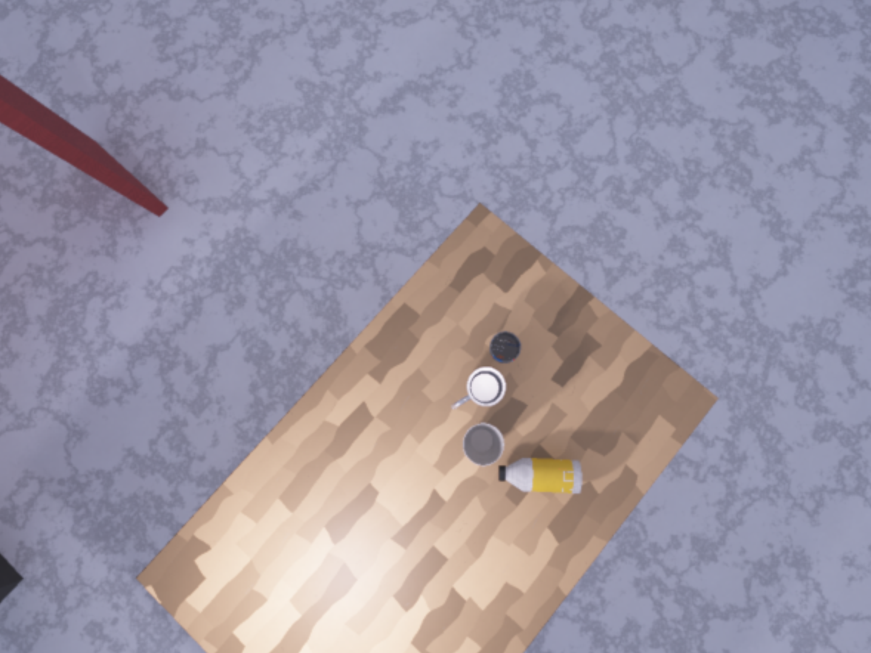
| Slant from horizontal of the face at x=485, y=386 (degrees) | 1 |
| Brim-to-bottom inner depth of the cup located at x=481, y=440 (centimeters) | 9.9 |
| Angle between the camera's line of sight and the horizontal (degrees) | 81 |
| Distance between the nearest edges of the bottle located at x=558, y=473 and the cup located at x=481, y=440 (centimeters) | 2.6 |
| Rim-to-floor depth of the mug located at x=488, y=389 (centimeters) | 8.4 |
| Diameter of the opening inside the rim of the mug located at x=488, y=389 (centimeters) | 6.4 |
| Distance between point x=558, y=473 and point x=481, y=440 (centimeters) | 16.4 |
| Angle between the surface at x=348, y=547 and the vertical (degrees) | 90 |
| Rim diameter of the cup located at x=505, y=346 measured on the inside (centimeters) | 5.8 |
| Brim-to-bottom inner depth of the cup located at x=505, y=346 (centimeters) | 3.9 |
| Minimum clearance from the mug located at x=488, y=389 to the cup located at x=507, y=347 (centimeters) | 2.3 |
